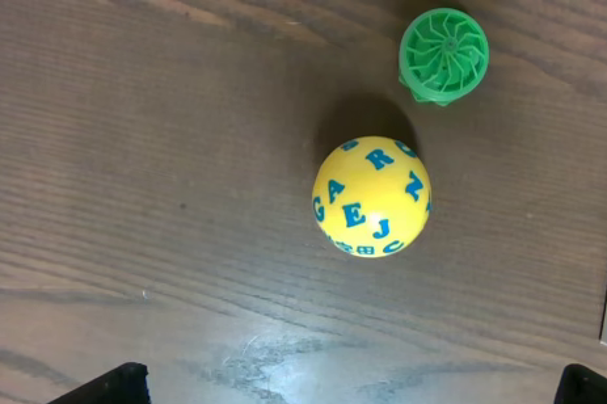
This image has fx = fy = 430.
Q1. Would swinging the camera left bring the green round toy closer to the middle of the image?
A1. no

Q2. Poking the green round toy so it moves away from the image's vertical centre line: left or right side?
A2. left

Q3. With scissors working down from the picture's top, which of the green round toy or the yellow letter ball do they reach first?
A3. the green round toy

